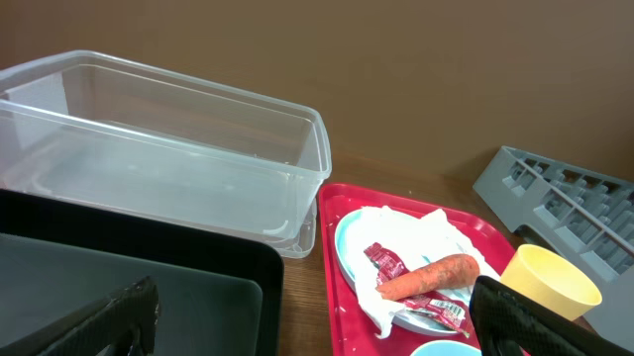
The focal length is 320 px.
**If this photo were placed immediately to the right of another photo, would the red printed wrapper at (443, 310) be closer to the join than to this photo's outer edge?**
no

**Which side, left or right, should the arm veer to avoid clipping the orange carrot at (452, 272)?**
left

**After flipping this image so left swaps with right, is the light blue plate at (414, 322) on the left or right?**
left

